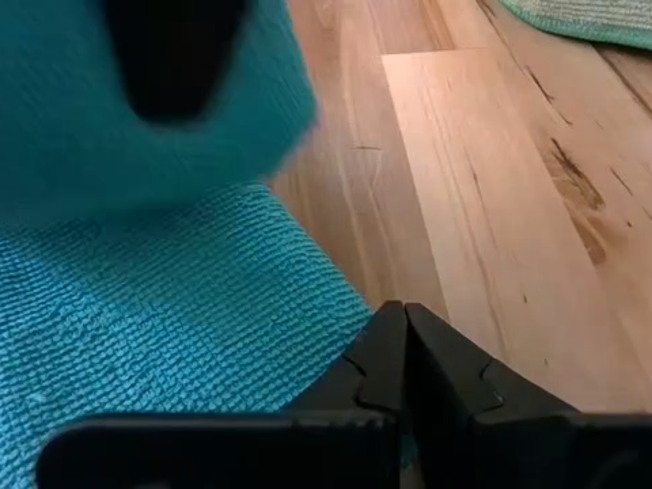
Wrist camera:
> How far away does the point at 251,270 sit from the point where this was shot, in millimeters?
115 millimeters.
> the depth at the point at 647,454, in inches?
1.3 inches.
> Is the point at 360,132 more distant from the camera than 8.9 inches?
No.
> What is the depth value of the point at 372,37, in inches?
7.0 inches.
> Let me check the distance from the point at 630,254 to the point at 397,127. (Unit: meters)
0.082 meters.
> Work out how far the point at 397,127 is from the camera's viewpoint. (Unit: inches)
5.9 inches.
